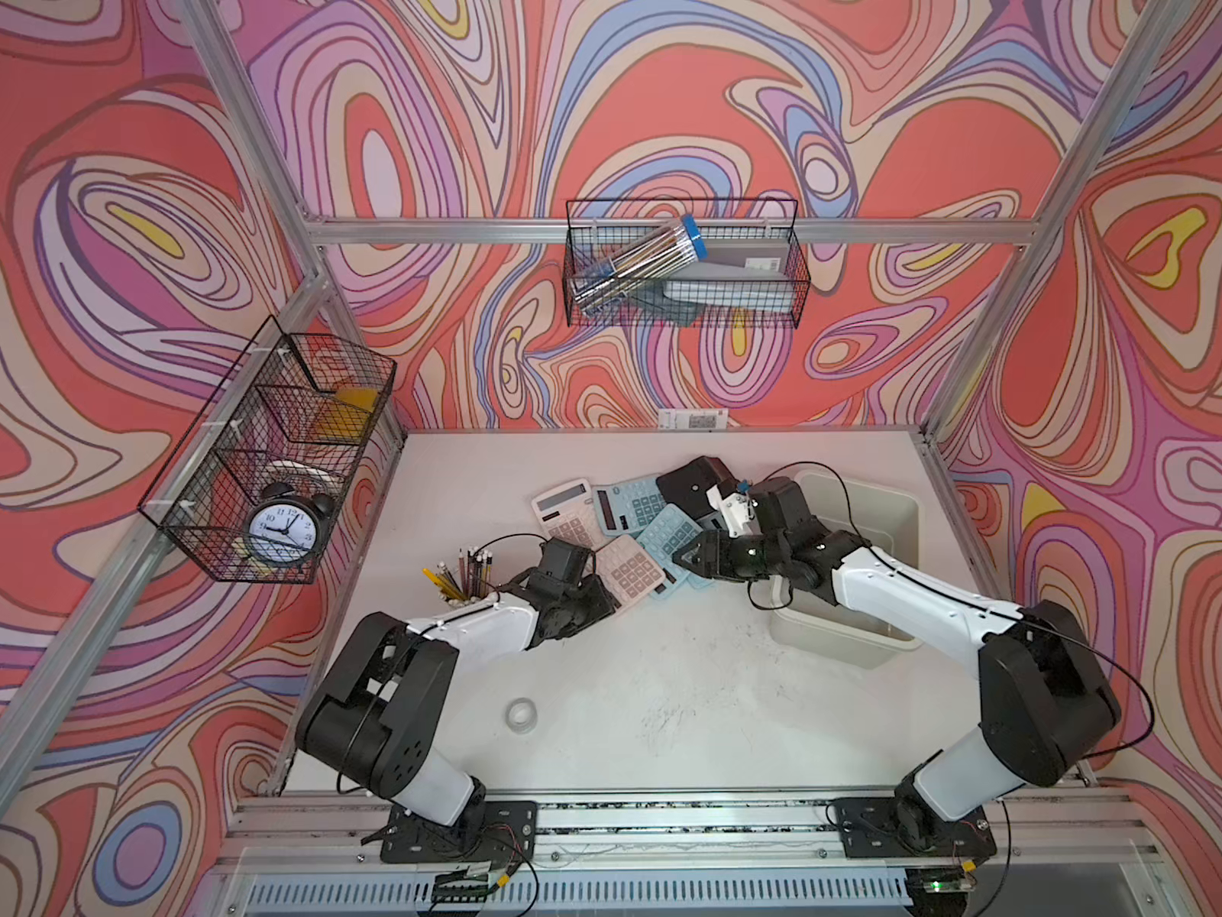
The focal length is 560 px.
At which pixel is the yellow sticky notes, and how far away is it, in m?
(345, 420), 0.804 m
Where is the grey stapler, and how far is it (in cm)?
(719, 286), 89.5 cm
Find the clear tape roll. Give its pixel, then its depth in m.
(520, 716), 0.845 m
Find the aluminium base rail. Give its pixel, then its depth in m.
(740, 855), 0.741 m
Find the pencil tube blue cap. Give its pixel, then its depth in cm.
(679, 247), 79.1 cm
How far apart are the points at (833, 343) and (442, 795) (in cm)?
99.8
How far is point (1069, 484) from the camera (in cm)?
86.5
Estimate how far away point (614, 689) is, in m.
0.88
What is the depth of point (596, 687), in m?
0.88
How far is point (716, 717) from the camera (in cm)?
85.1
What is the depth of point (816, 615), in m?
0.79
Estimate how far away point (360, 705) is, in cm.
47.1
